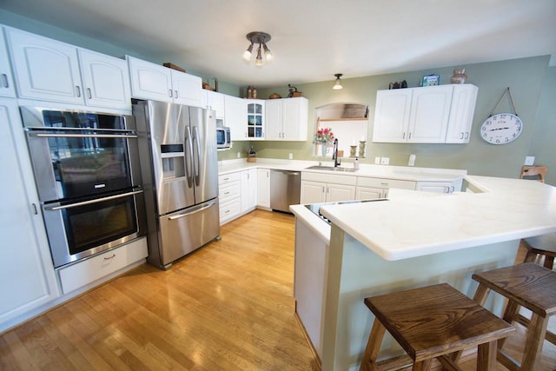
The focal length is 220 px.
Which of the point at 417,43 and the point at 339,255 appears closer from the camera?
the point at 339,255

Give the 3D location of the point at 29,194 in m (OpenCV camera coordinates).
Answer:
(-1.86, 0.07, 1.64)

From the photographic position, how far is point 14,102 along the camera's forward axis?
5.01ft

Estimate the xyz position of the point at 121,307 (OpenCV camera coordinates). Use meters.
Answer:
(-1.35, 1.05, 1.88)

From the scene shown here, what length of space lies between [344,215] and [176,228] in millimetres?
2113

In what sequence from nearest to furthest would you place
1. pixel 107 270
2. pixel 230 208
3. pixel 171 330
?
1. pixel 171 330
2. pixel 107 270
3. pixel 230 208

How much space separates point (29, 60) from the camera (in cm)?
156

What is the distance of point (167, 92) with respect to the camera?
8.16ft

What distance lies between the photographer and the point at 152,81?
2336 mm

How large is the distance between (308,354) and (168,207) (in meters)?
1.87

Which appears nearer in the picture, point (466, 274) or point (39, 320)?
point (466, 274)

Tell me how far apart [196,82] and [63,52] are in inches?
51.0

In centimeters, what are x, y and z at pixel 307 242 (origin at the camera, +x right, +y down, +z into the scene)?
(20, 38, 146)

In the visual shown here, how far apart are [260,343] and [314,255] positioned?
2.66 ft

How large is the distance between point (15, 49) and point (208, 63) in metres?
1.96

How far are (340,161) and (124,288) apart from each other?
3.59 m

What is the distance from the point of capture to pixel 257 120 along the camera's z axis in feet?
14.2

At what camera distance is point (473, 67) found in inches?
116

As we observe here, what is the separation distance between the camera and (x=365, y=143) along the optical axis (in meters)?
3.80

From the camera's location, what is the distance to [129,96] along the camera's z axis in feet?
7.09

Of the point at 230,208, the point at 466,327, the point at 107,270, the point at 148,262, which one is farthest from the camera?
the point at 230,208

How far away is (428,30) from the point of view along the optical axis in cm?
207

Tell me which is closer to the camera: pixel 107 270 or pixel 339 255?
pixel 339 255
